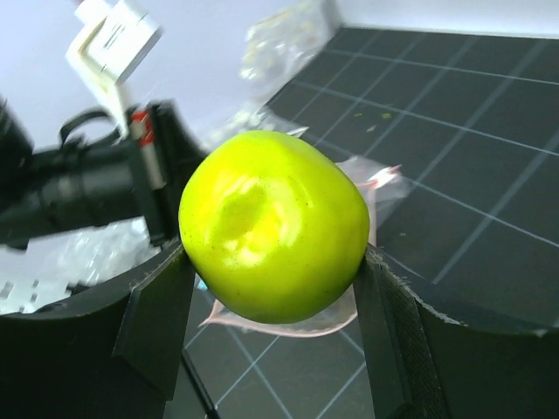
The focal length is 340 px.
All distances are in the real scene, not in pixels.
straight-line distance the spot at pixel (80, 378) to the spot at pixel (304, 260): 7 cm
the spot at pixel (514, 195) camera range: 39 cm
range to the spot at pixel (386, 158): 52 cm
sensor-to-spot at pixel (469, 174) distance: 44 cm
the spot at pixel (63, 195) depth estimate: 21 cm
